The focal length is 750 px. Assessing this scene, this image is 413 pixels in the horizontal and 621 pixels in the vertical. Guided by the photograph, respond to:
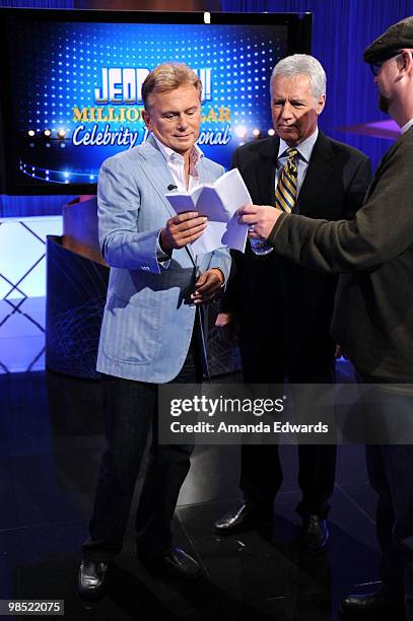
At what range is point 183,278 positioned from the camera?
6.77 feet

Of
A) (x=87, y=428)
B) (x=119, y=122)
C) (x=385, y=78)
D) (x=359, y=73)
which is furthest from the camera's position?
(x=359, y=73)

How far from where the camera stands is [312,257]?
1751 mm

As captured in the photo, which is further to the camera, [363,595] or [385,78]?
[363,595]

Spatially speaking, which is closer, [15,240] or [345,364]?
[345,364]

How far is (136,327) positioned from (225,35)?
2.66 meters

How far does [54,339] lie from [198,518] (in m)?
1.84

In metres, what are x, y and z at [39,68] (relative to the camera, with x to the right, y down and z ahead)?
(-0.91, -1.31, 4.04)

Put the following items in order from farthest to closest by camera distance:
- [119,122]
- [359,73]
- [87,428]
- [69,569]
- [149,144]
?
[359,73]
[119,122]
[87,428]
[69,569]
[149,144]

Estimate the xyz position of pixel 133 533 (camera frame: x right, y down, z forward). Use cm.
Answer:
(-26, 78, 260)

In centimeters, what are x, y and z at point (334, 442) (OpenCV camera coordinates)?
(43, 45, 252)

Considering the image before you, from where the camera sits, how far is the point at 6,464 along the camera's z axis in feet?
10.3

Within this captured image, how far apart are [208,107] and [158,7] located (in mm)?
625

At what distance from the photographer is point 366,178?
237cm

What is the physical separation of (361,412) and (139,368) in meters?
0.62

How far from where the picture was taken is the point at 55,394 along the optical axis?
13.1 ft

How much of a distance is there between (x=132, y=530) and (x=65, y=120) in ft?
8.02

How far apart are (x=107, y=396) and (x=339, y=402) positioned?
5.89 ft

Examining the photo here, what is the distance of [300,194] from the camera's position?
2.36 metres

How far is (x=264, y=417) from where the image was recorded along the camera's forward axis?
3.22 metres

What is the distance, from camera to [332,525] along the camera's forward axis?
268 cm

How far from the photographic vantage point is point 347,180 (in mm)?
2346

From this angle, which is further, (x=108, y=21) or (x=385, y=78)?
(x=108, y=21)
